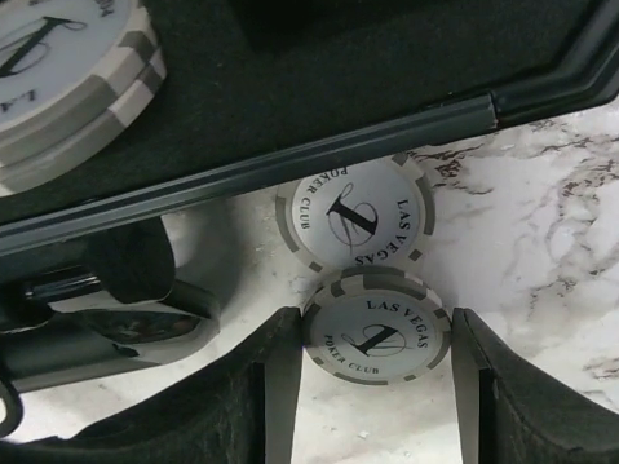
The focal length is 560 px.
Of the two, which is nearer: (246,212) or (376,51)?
(376,51)

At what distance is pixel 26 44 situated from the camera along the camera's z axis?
3.34 inches

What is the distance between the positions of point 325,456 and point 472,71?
0.498 ft

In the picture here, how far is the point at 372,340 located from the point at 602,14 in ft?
0.346

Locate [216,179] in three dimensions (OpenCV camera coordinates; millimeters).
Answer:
(-13, -8, 86)

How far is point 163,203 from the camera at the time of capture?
89mm

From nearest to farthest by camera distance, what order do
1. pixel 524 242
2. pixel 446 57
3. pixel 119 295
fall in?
pixel 446 57, pixel 119 295, pixel 524 242

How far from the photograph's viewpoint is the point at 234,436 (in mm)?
88

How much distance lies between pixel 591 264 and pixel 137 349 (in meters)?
0.118

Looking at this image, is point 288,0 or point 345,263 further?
point 345,263

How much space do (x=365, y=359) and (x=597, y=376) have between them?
7.0cm

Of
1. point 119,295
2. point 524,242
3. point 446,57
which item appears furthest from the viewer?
point 524,242

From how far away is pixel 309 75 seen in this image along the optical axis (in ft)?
0.254

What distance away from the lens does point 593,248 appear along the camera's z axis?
0.136 metres

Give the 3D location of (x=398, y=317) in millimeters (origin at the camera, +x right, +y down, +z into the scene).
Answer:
(24, 23, 147)

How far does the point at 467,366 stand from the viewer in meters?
0.113

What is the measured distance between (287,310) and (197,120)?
0.073 metres

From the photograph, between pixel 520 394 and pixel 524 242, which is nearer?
pixel 520 394

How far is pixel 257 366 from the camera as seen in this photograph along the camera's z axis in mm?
104

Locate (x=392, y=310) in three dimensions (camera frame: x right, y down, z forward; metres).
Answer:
(0.022, 0.021, 0.147)

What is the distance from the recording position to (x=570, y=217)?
0.133m

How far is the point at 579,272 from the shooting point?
0.140 metres
